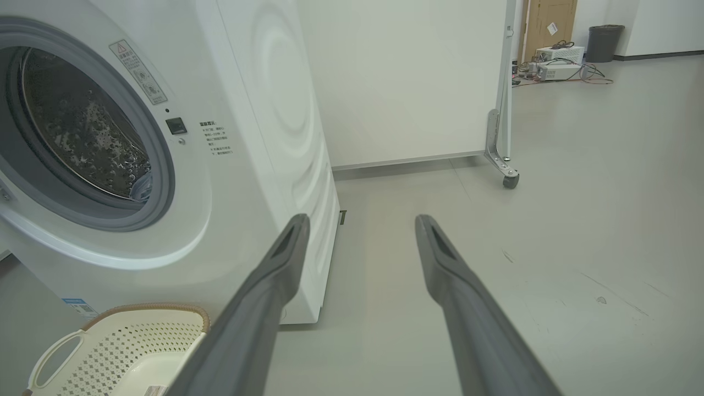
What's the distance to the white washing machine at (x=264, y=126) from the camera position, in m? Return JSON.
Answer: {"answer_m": 0.435}
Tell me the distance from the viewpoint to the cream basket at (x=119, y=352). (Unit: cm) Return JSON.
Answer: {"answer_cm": 58.7}
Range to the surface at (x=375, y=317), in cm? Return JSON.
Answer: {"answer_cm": 63.2}
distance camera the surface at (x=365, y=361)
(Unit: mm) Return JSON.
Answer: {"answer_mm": 551}
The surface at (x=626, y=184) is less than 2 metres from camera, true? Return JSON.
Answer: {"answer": true}
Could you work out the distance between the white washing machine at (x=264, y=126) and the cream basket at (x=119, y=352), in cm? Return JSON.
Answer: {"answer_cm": 61.1}
